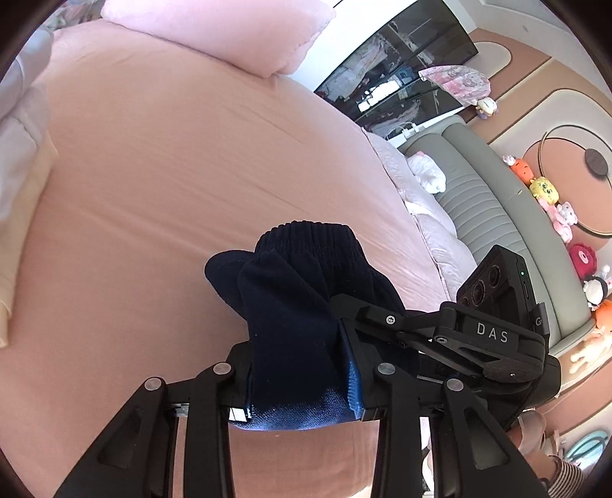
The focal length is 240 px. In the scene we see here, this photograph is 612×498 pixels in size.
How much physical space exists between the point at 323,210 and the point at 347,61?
1.804 meters

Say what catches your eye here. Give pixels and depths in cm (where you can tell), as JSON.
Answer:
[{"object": "dark navy garment", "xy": [306, 291], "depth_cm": 11.8}, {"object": "pink bed sheet", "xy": [152, 172], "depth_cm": 20.7}, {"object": "pink pillow", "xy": [229, 30]}]

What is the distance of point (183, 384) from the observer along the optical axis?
7.1 centimetres

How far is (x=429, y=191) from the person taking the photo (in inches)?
42.65

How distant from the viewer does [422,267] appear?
23.26 inches

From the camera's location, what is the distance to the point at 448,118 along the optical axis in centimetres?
116.0

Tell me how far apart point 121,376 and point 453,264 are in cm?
89.6

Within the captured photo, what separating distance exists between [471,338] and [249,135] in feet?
1.377

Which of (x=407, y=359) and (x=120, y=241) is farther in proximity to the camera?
(x=120, y=241)

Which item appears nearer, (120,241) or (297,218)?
(120,241)

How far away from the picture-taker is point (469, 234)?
93.0 centimetres

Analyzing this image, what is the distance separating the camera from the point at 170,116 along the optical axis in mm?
264

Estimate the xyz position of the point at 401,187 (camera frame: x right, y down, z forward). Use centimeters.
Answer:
(40.3, -30.2, 88.1)

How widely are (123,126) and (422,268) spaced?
70.5 centimetres

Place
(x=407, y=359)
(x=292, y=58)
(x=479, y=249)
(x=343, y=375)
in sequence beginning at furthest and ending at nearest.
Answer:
(x=479, y=249)
(x=292, y=58)
(x=407, y=359)
(x=343, y=375)

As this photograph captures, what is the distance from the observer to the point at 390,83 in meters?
1.541

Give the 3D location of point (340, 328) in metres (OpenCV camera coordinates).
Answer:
(0.018, 0.032, 0.109)

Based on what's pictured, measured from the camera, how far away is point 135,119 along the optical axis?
8.54 inches
